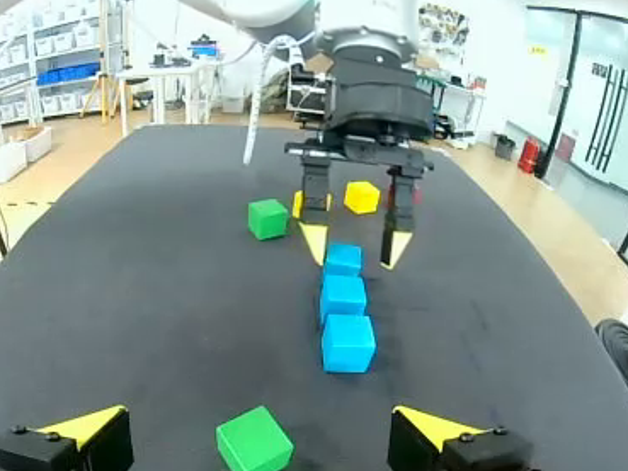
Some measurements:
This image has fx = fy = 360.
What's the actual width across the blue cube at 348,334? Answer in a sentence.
The true width of the blue cube at 348,334 is 3.5 cm.
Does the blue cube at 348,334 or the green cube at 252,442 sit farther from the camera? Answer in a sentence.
Comparing the green cube at 252,442 and the blue cube at 348,334, the more distant object is the blue cube.
